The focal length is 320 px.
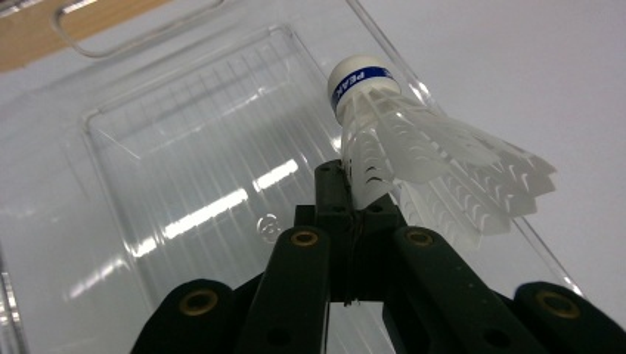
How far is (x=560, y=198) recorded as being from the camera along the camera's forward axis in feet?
0.601

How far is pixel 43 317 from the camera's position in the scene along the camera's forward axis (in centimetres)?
17.2

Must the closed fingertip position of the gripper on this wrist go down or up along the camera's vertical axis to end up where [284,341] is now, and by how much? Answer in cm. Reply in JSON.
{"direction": "down", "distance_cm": 1.8}

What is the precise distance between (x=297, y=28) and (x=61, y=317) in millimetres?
224

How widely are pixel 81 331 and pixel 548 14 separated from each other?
1.151 ft

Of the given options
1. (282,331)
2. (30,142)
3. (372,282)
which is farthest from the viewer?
(30,142)

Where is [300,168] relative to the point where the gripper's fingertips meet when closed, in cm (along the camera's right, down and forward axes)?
(-1.7, -1.2, 7.9)

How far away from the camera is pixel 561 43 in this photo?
21.3 cm

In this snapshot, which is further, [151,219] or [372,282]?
[151,219]

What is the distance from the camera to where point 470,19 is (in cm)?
22.2

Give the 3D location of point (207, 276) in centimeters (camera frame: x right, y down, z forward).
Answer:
(-5.8, 5.5, 17.6)

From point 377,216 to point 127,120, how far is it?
188 mm

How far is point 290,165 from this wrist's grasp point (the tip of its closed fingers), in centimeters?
8.4

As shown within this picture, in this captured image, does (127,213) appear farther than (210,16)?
No

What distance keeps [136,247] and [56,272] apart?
4.5 centimetres

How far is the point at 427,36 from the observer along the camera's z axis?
0.717 feet

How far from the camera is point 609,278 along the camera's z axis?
0.170 m

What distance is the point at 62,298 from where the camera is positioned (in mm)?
174

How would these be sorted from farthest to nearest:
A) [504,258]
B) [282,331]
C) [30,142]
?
[30,142] → [504,258] → [282,331]

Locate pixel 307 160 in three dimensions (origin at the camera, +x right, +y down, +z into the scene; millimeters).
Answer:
(-3, -10, 194)

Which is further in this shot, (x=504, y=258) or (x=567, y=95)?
(x=567, y=95)

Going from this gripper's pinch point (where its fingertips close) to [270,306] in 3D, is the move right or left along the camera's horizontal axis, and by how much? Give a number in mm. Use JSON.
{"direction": "left", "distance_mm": 17}

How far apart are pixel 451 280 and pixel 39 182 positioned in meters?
0.234

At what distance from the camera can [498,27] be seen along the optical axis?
8.61 inches

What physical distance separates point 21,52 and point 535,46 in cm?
35.0

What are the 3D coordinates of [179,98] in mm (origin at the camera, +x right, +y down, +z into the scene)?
(-87, -52, 208)

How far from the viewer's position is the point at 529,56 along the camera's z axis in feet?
0.693
